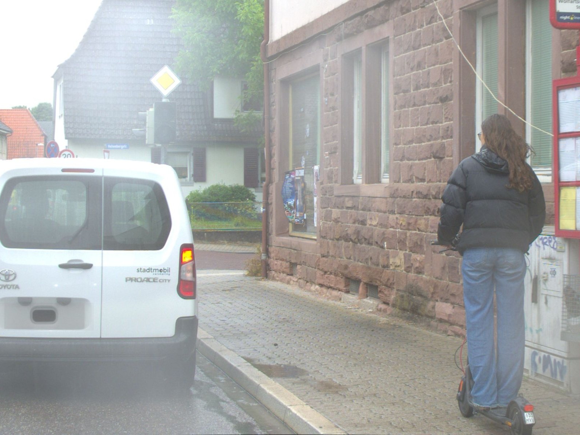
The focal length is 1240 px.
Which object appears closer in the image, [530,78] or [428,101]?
[530,78]

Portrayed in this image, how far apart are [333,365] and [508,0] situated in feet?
11.2

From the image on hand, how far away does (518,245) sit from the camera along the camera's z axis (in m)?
6.99

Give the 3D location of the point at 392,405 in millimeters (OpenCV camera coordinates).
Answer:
(700, 1281, 8540)

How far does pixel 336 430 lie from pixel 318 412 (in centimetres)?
61

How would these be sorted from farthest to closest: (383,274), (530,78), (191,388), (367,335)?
(383,274)
(367,335)
(530,78)
(191,388)

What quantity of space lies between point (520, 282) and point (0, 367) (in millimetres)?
3767

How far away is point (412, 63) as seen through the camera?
13.1 meters

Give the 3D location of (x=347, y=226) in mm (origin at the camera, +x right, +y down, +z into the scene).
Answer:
(729, 111, 15704)

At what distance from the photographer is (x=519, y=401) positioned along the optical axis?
7.06 m

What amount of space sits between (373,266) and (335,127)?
2.61 metres

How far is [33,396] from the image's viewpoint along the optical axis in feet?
29.6

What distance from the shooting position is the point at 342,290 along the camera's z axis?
16043mm

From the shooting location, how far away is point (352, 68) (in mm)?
15663

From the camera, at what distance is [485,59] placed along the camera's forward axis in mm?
11542

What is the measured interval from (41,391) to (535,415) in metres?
3.77

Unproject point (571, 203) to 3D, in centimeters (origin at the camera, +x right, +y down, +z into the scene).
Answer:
(188, -9, 832)

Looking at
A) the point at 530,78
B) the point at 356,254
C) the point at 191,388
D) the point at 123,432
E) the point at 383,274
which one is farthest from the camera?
the point at 356,254

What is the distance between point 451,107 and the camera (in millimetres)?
12042

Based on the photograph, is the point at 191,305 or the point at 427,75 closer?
the point at 191,305

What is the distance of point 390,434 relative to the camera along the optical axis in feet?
24.7

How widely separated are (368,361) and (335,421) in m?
2.70

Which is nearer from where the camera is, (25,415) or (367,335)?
(25,415)
